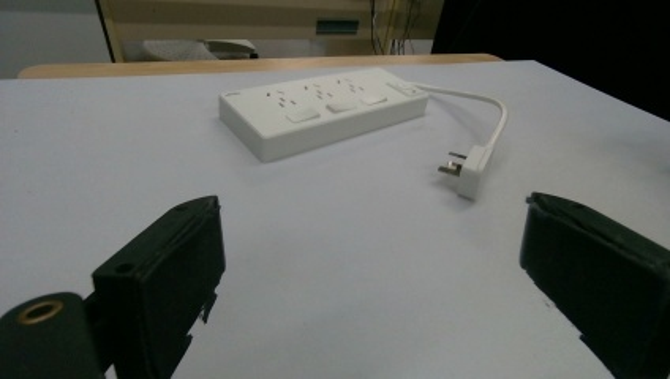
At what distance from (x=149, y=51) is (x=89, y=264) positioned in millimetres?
1881

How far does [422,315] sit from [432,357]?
0.025 meters

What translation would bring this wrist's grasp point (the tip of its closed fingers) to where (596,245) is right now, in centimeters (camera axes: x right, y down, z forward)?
(4.4, 0.4, -4.4)

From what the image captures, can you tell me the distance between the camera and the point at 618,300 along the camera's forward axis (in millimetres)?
66

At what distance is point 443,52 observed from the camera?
154.9cm

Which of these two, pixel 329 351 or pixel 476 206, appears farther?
pixel 476 206

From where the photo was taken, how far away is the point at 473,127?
0.397m

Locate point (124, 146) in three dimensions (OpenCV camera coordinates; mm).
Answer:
(-173, -36, 279)

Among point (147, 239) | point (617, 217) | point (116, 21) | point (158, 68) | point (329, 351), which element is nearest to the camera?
point (147, 239)

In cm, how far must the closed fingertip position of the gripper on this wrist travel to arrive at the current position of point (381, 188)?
17.2

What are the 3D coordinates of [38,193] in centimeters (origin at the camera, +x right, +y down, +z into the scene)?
(-19.8, 0.2, 22.7)

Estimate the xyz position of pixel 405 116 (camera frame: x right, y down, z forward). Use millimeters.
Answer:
(77, -82, 379)

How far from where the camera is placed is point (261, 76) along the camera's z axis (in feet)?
1.386

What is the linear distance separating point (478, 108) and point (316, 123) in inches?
9.83

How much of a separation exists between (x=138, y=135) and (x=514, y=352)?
1.046 ft

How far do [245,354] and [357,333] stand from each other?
58 millimetres

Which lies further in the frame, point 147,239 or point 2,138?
point 2,138

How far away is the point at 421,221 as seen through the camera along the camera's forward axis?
0.259 m

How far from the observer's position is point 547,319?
20.6 centimetres

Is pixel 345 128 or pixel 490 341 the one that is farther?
pixel 345 128

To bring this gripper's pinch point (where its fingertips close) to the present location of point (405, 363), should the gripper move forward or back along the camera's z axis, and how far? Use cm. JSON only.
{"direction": "forward", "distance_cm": 6.0}

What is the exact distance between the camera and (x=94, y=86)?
0.349m

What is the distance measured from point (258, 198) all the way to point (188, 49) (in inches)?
71.38

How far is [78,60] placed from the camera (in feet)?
3.937

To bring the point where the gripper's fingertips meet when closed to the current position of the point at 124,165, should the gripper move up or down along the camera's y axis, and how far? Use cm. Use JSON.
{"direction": "up", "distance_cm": 2.6}

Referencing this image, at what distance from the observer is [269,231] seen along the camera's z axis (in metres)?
0.230

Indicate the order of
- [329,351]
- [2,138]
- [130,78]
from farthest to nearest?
1. [130,78]
2. [2,138]
3. [329,351]
